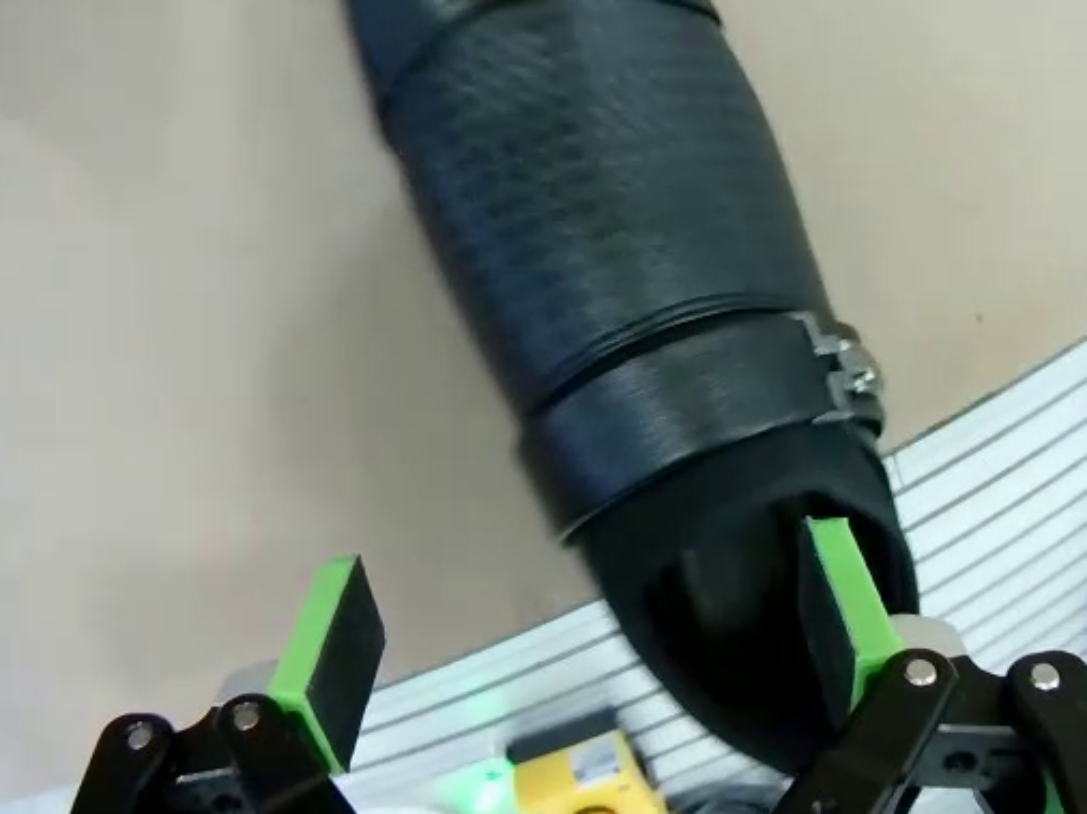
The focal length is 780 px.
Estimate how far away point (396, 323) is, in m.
0.214
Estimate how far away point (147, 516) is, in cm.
22.4
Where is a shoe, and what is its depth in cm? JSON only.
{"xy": [591, 220], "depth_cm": 14.9}
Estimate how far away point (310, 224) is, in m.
0.202
